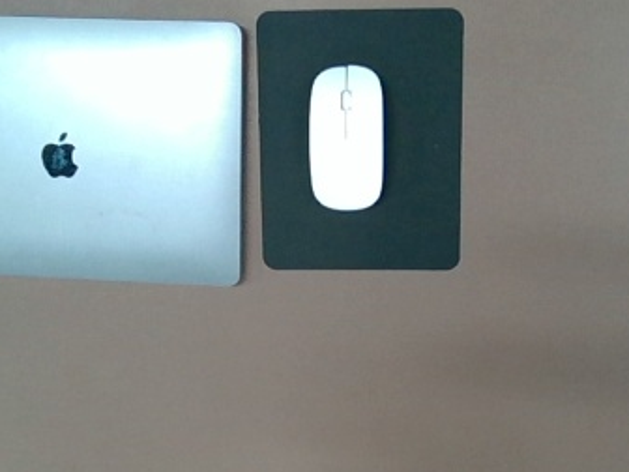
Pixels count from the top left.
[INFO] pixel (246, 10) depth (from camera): 58.8 cm.
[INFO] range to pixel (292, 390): 62.9 cm.
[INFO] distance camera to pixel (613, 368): 59.6 cm.
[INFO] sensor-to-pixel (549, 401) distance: 60.5 cm.
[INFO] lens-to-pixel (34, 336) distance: 64.6 cm.
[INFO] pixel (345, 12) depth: 58.0 cm.
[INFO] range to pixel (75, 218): 62.2 cm.
